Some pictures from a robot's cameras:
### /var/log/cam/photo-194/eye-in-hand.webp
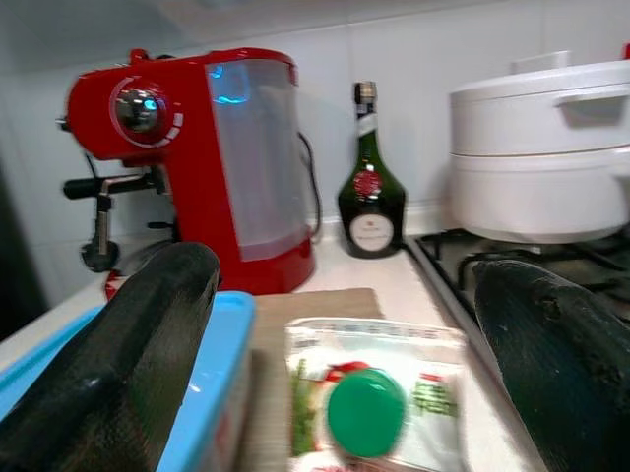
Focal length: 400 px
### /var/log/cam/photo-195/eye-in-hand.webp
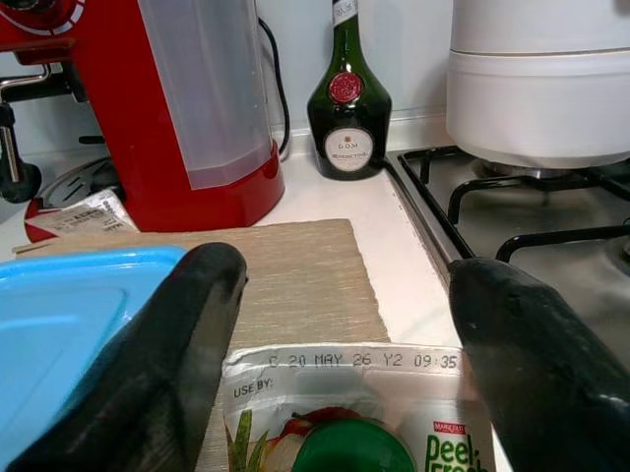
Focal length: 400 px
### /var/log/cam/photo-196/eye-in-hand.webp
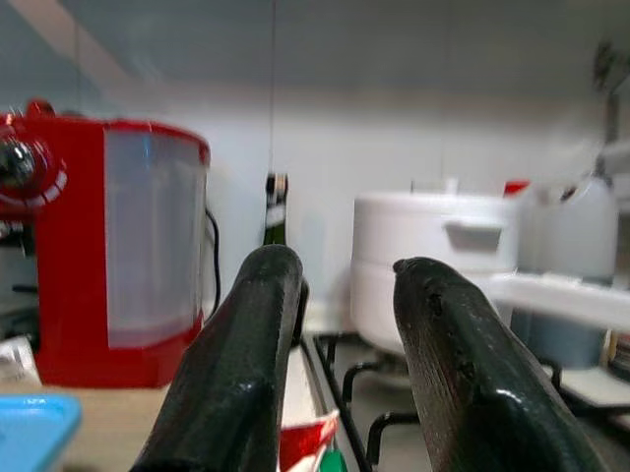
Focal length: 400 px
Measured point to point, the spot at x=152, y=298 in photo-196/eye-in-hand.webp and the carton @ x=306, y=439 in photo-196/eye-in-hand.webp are 254 mm apart.
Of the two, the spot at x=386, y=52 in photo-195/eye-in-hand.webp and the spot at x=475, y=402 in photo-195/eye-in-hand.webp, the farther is the spot at x=386, y=52 in photo-195/eye-in-hand.webp.
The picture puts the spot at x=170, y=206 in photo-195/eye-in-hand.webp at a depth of 392 mm.
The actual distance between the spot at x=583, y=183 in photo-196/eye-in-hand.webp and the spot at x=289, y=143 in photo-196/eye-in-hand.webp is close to 423 mm.
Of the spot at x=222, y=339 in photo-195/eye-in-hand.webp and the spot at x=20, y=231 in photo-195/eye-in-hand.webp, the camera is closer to the spot at x=222, y=339 in photo-195/eye-in-hand.webp.
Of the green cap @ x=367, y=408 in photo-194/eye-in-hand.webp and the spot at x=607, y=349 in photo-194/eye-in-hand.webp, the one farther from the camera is the green cap @ x=367, y=408 in photo-194/eye-in-hand.webp.
